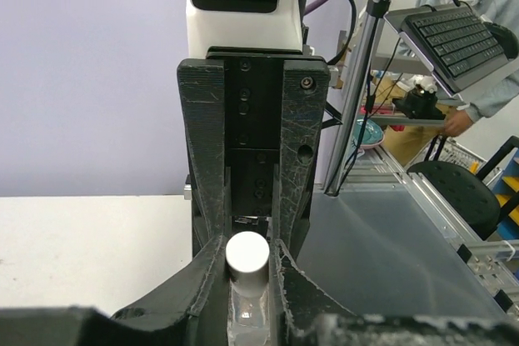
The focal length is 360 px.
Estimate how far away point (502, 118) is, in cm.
230.6
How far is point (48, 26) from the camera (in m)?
0.61
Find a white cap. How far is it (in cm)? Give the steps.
Pixel: (247, 246)
Edges: (247, 231), (247, 296)
Size in pixels = 296 - 231 = 65 px
True size ~ 2.3 cm
Distance from the camera = focal length * true size / size in pixels = 360 * 2.3 / 65 = 12.7 cm
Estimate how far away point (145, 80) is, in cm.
68.8
